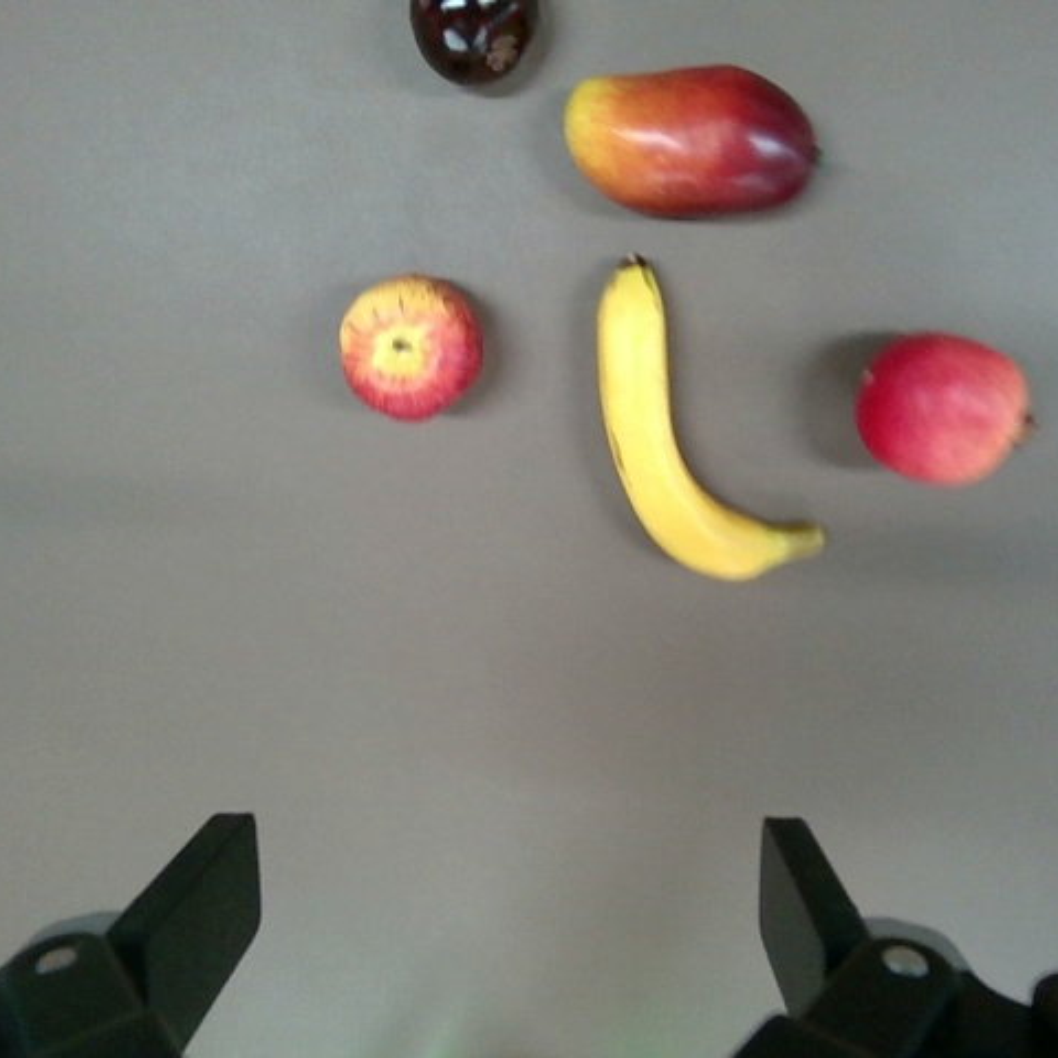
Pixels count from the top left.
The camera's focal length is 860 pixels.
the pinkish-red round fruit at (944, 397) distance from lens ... 40 centimeters
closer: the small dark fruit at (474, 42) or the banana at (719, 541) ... The small dark fruit
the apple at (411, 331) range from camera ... 42 centimeters
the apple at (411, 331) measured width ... 7 centimeters
